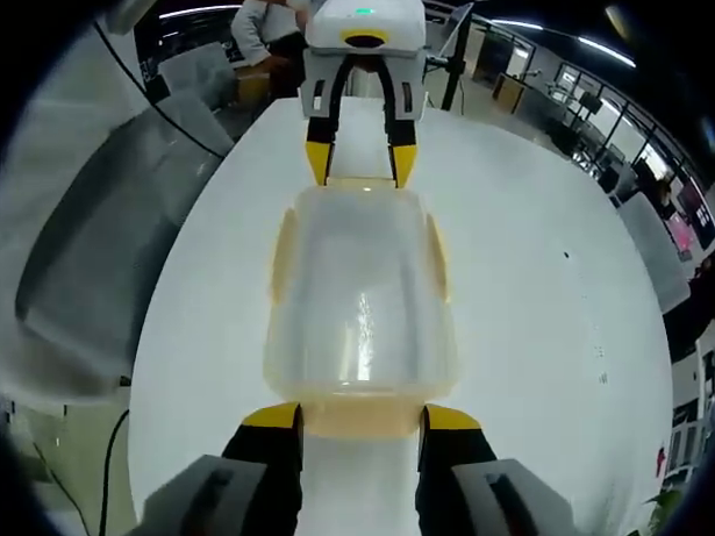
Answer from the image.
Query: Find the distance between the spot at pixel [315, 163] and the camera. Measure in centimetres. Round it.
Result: 20 centimetres.
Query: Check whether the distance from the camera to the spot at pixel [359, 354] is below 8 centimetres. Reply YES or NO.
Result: NO.
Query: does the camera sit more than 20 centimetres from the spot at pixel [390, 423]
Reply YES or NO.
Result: NO.
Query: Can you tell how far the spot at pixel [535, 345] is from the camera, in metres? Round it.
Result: 0.22 metres.
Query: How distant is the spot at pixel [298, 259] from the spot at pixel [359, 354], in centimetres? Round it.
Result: 10 centimetres.
